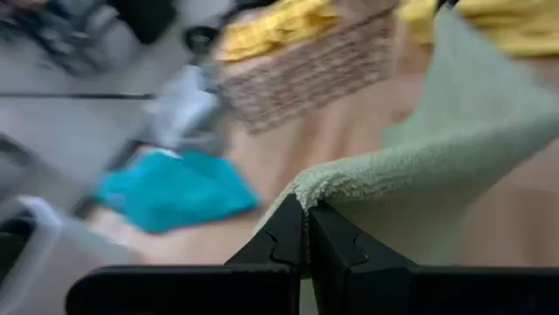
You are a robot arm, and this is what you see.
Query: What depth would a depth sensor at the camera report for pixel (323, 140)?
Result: 41.7 centimeters from the camera.
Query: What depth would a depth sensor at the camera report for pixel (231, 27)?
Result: 71.8 centimeters from the camera.
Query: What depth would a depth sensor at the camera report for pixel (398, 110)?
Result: 40.6 centimeters from the camera.
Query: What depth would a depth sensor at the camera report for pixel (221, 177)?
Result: 42.6 centimeters from the camera.
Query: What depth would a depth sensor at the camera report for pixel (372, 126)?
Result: 40.4 centimeters from the camera.
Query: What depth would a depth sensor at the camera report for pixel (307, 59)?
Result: 55.6 centimeters from the camera.
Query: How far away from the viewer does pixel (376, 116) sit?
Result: 41.2 centimeters or so.
